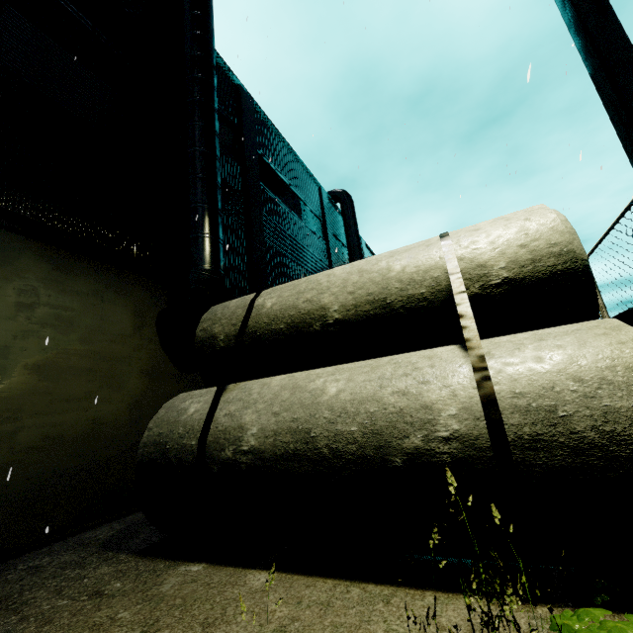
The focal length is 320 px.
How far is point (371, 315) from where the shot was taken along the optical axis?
13.8ft

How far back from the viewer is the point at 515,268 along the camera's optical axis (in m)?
3.54

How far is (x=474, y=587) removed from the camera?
1.87 m

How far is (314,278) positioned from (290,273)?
931cm

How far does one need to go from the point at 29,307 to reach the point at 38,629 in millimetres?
4571

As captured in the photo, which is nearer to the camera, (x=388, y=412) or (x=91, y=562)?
(x=388, y=412)

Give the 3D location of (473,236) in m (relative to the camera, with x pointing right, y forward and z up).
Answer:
(1.97, 3.97, 1.00)

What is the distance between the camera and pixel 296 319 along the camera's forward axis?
470cm

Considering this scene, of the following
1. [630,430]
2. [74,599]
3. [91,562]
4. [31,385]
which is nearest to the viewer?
[630,430]

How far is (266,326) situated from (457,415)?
3.06 meters

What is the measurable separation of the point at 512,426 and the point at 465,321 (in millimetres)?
1089

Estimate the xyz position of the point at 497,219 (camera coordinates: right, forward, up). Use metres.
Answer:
(2.34, 4.10, 1.26)

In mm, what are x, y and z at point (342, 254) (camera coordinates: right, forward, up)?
(1872, 22609, 4416)

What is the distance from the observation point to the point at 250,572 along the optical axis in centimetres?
312

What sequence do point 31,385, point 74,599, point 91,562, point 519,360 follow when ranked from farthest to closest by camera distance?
1. point 31,385
2. point 91,562
3. point 74,599
4. point 519,360

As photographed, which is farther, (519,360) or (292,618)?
(519,360)

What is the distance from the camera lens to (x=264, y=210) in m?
13.4

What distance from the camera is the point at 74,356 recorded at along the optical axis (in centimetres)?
572

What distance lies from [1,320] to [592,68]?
7.61m

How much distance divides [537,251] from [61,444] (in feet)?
24.5

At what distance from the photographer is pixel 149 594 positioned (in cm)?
293

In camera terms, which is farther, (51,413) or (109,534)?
(51,413)

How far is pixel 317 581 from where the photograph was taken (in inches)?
111
